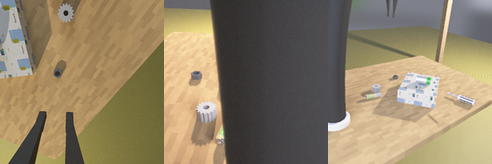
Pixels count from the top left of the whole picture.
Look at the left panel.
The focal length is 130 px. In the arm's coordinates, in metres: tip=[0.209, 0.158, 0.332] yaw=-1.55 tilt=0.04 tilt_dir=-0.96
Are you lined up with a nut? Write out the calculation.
Nut: pixel (56, 75)
Going straight down, the gripper lands at: (62, 56)
Gap right in the image ≈ -0.019 m
Gap up in the image ≈ -0.059 m
Image right, in the arm's axes = (cos(yaw), sin(yaw)) = (cos(-1.55), sin(-1.55)) = (0.021, -1.000)
Image up, in the arm's axes = (-sin(yaw), cos(yaw)) = (1.000, 0.021)
Move = gap right × image right + gap up × image up = -0.019 × (0.021, -1.000) + (-0.059) × (1.000, 0.021) = (-0.059, 0.018) m
New position = tip + move = (0.209, 0.158) + (-0.059, 0.018) = (0.150, 0.176) m
Length of the move = √((-0.059)² + 0.018²) = 0.062 m
Lined up (within 0.02 m)? 0.062 ≥ 0.02, so no
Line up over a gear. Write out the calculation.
Gear: pixel (66, 9)
Going straight down, the gripper lands at: (62, 56)
Gap right in the image ≈ 0.008 m
Gap up in the image ≈ 0.116 m
Image right, in the arm's axes = (cos(yaw), sin(yaw)) = (cos(-1.55), sin(-1.55)) = (0.021, -1.000)
Image up, in the arm's axes = (-sin(yaw), cos(yaw)) = (1.000, 0.021)
Move = gap right × image right + gap up × image up = 0.008 × (0.021, -1.000) + 0.116 × (1.000, 0.021) = (0.116, -0.006) m
New position = tip + move = (0.209, 0.158) + (0.116, -0.006) = (0.325, 0.152) m
Length of the move = √(0.116² + (-0.006)²) = 0.116 m
Lined up already (within 0.02 m)? 0.116 ≥ 0.02, so no
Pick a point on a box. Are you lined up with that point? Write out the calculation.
Box: pixel (1, 25)
Going straight down, the gripper lands at: (62, 56)
Gap right in the image ≈ -0.145 m
Gap up in the image ≈ 0.078 m
Image right, in the arm's axes = (cos(yaw), sin(yaw)) = (cos(-1.55), sin(-1.55)) = (0.021, -1.000)
Image up, in the arm's axes = (-sin(yaw), cos(yaw)) = (1.000, 0.021)
Move = gap right × image right + gap up × image up = -0.145 × (0.021, -1.000) + 0.078 × (1.000, 0.021) = (0.075, 0.147) m
New position = tip + move = (0.209, 0.158) + (0.075, 0.147) = (0.284, 0.305) m
Length of the move = √(0.075² + 0.147²) = 0.165 m
Lined up (within 0.02 m)? 0.165 ≥ 0.02, so no
